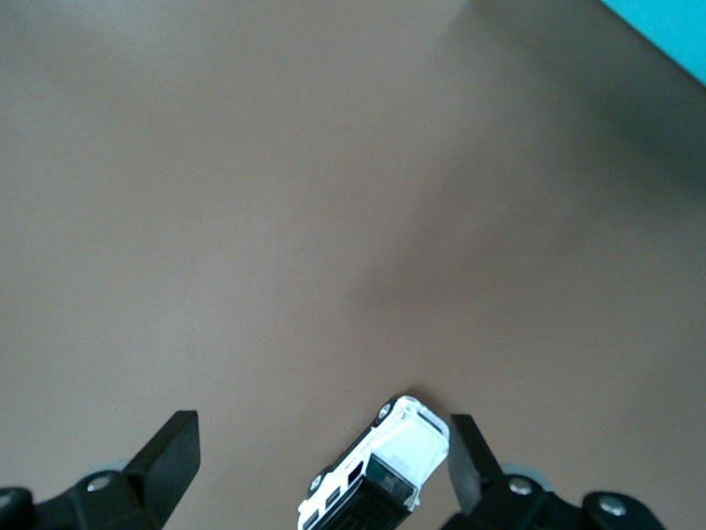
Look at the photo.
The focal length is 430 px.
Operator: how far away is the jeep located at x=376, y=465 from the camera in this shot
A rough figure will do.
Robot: 0.29 metres
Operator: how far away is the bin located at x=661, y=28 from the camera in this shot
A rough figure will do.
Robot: 0.25 metres
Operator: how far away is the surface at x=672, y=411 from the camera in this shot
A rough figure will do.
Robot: 0.31 metres
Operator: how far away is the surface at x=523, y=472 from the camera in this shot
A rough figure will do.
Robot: 0.32 metres
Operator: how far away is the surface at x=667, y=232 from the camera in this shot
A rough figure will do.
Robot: 0.29 metres
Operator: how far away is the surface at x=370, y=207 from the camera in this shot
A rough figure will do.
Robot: 0.30 metres
